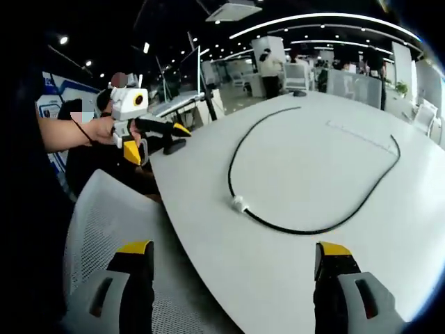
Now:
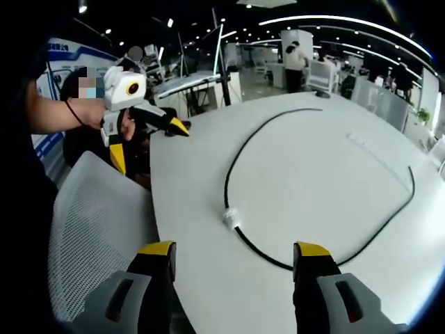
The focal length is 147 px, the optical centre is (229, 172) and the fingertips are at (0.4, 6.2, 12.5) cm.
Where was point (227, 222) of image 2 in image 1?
[237, 207]
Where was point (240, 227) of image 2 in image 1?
[248, 208]
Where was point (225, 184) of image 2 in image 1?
[228, 178]
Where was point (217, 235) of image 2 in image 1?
[228, 219]
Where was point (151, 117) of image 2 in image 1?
[155, 125]
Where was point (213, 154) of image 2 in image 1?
[212, 159]
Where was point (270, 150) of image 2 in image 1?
[261, 149]
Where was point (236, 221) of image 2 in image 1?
[244, 205]
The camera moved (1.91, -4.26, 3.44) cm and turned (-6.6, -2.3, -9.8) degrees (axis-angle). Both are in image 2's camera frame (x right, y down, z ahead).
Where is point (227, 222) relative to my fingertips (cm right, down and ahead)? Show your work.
In image 1: (237, 207)
Lens distortion: small
Corrected for the turn = (237, 207) rotated by (6.6, 2.3, 9.8) degrees = (238, 191)
Shift in y = 191 - 222 = -31 px
Pixels from centre = 191 - 172 = 19 px
Depth = (focal length · move down - pixels from centre · move ahead) / shift = (147 · (-4.26) - 19 · 3.44) / (-31) = (-626.22 - 65.36) / (-31) = -691.58 / (-31) = 22.3 cm
Right of the camera ≈ -0.2 cm
Down from the camera ≈ 7.9 cm
From the fingertips = (right, down, depth) - fingertips = (-0.2, 7.9, 22.3) - (0.4, 6.2, 12.5) = (-0.6, 1.7, 9.8) cm
Between the fingers? no
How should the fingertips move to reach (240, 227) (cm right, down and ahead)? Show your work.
In image 1: (248, 208)
Lens distortion: small
Corrected for the turn = (248, 208) rotated by (6.6, 2.3, 9.8) degrees = (249, 194)
Shift in y = 194 - 227 = -33 px
Pixels from centre = 194 - 172 = 22 px
Depth = (focal length · move down - pixels from centre · move ahead) / shift = (147 · (-4.26) - 22 · 3.44) / (-33) = (-626.22 - 75.68) / (-33) = -701.9 / (-33) = 21.3 cm
Right of the camera ≈ 1.6 cm
Down from the camera ≈ 8.3 cm
From the fingertips = (right, down, depth) - fingertips = (1.6, 8.3, 21.3) - (0.4, 6.2, 12.5) = (1.2, 2.1, 8.8) cm
Between the fingers? no
